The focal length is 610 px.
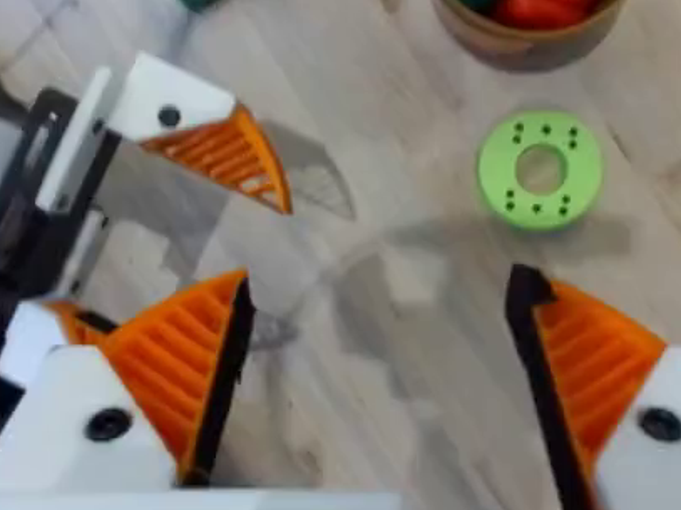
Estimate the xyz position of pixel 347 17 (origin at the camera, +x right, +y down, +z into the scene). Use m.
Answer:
(0.005, -0.180, 0.466)

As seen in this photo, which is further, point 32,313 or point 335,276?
point 335,276

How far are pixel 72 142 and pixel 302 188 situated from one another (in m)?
0.22

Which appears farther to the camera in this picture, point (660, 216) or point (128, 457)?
point (660, 216)

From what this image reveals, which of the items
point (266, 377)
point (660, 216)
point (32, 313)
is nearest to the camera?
point (32, 313)

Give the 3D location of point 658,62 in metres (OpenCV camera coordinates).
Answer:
(0.233, -0.141, 0.438)

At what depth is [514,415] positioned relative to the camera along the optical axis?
47.2cm

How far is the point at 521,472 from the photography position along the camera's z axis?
1.557ft

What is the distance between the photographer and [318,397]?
1.617ft

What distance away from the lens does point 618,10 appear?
17.00 inches

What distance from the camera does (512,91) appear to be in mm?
454

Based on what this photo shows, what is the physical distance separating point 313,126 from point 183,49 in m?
0.12

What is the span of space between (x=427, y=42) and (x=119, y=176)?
264mm

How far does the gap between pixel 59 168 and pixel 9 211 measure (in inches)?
1.24

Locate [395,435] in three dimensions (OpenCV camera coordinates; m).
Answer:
(0.044, 0.145, 0.486)

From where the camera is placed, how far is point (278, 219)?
1.593 ft

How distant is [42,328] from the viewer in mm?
302

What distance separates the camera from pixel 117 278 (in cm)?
50.8

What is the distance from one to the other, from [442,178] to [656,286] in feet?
0.59

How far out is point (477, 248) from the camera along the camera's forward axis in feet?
1.53

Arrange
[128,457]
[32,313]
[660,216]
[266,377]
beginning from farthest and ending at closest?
[266,377], [660,216], [32,313], [128,457]

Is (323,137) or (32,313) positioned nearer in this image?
(32,313)

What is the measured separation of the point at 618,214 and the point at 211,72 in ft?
1.08
